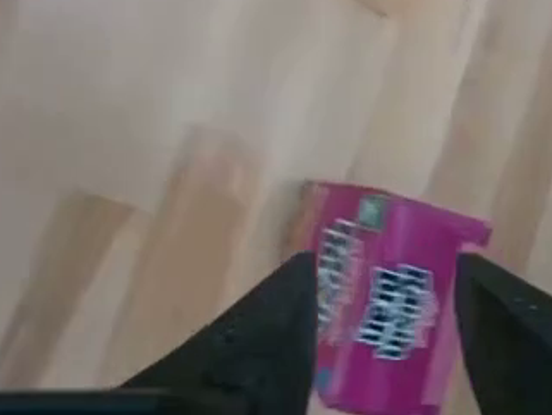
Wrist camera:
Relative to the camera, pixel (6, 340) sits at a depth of 27.1 centimetres.
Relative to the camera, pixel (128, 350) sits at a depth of 28.2 centimetres.
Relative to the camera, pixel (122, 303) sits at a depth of 28.0 centimetres.
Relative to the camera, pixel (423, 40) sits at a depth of 30.2 centimetres.
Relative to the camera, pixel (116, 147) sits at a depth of 27.4 centimetres.
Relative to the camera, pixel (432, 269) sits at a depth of 17.8 centimetres.
